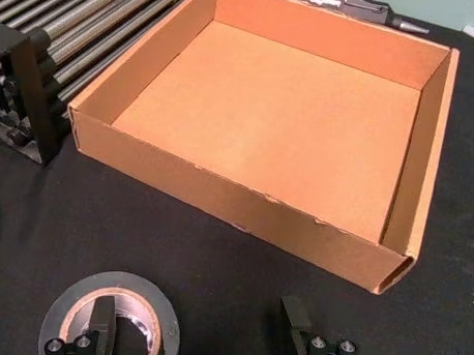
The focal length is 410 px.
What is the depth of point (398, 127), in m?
0.30
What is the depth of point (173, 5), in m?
0.32
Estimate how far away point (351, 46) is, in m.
0.33
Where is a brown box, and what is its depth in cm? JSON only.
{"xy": [288, 117], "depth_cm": 29.8}
